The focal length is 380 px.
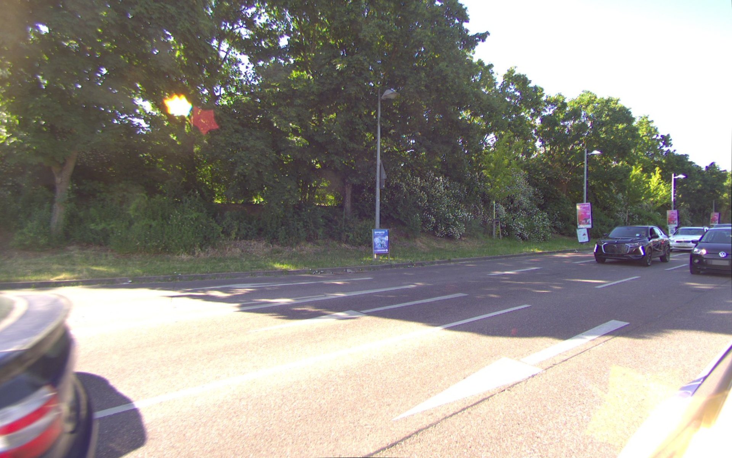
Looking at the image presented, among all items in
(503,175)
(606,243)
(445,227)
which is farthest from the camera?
(503,175)

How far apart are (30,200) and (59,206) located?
241 centimetres

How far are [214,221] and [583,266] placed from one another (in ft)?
44.8

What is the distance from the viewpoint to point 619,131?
2929cm

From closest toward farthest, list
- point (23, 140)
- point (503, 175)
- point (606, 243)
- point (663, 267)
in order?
point (23, 140)
point (663, 267)
point (606, 243)
point (503, 175)

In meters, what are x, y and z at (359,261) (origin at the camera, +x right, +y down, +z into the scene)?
(-0.06, 1.25, 13.24)

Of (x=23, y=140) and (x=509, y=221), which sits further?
(x=509, y=221)

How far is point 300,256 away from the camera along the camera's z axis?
46.0 feet

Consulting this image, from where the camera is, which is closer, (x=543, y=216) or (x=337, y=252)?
(x=337, y=252)

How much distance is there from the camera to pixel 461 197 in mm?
22851

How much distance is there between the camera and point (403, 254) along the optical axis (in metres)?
15.5

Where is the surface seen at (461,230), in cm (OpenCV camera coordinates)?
(563, 32, 2124)

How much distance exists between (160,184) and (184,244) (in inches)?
205

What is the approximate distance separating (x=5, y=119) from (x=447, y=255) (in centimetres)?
1449

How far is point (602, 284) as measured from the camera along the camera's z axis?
9.40 meters

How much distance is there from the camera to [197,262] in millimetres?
11955

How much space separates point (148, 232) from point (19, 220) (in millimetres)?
3895

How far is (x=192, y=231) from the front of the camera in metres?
13.0

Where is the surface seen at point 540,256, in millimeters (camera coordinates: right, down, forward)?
(8387, 1423, 17687)

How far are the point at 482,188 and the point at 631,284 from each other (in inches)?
568

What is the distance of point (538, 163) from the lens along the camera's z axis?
99.9 ft

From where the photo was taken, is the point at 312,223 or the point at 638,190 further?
the point at 638,190

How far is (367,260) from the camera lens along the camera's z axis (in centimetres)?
1353
